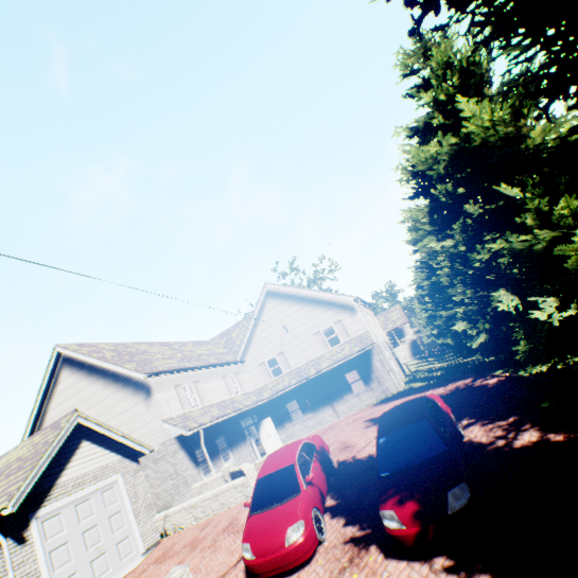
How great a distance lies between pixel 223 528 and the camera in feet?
34.9

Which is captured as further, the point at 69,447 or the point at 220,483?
the point at 220,483

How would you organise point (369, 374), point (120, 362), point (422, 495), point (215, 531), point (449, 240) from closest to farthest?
point (422, 495)
point (215, 531)
point (449, 240)
point (120, 362)
point (369, 374)

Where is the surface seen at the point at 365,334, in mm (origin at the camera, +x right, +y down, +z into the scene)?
(5197, 3236, 23317)

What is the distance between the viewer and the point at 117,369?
1749 centimetres

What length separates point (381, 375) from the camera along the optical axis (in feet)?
75.0

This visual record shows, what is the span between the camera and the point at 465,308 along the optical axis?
62.5 ft

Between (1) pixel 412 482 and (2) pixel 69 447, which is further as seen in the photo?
(2) pixel 69 447

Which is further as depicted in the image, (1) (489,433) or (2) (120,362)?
(2) (120,362)

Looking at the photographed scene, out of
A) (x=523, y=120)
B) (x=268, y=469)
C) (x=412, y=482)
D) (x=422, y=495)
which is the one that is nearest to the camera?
(x=422, y=495)

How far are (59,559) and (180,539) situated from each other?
12.6 ft

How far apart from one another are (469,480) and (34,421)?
75.7 ft

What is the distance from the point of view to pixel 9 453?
43.0 feet

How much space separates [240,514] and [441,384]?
10326mm

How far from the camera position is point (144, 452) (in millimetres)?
13960

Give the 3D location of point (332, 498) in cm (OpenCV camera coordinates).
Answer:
(122, 601, 939)

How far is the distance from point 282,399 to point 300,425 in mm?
2285

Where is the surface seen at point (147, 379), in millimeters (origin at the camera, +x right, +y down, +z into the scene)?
(-7427, 4801, 17358)

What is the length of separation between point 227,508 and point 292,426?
12674 mm

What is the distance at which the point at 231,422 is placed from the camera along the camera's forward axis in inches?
836

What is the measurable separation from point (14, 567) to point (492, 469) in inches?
509

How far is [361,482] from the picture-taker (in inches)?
374

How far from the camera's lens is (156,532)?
1298 centimetres
